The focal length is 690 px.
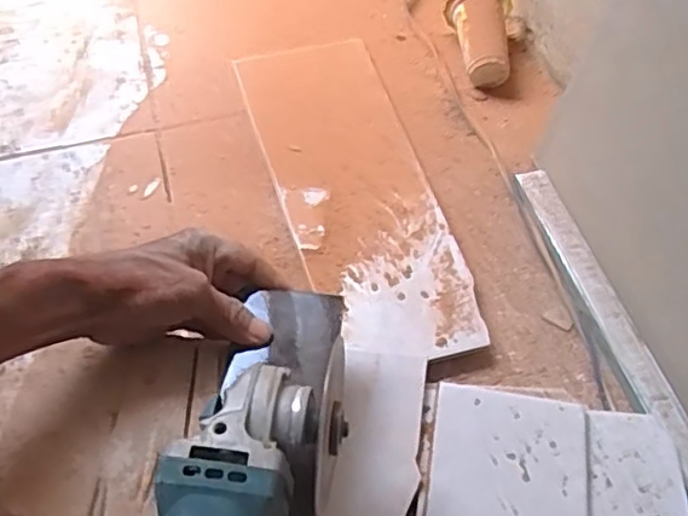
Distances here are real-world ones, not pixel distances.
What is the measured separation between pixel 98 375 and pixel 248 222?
222 millimetres

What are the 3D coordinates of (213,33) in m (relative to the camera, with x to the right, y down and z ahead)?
(-0.149, -0.257, 0.788)

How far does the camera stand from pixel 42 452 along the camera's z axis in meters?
0.422

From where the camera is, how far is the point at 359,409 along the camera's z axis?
1.619 feet

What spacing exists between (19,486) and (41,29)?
57.7cm

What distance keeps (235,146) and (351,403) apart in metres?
0.306

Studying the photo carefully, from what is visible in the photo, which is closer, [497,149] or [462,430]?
[462,430]

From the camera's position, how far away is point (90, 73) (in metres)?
0.748

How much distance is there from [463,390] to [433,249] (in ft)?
0.455

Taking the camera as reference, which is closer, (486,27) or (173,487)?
(173,487)

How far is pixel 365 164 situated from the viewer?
65.8 cm

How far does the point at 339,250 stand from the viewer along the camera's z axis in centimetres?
59.1

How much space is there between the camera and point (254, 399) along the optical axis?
1.213 ft

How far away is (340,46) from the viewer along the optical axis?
2.539 ft

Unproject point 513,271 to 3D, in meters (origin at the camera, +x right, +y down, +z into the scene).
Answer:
(0.145, 0.011, 0.598)

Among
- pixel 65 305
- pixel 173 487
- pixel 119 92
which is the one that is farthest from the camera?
pixel 119 92

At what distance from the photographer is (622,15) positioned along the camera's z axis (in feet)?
1.783

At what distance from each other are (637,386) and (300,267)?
11.08 inches

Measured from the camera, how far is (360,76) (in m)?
0.737

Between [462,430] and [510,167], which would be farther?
[510,167]

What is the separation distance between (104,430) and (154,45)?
49.9 centimetres

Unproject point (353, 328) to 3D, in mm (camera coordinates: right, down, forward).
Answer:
(7, 54, 540)

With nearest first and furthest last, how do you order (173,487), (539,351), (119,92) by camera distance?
(173,487), (539,351), (119,92)
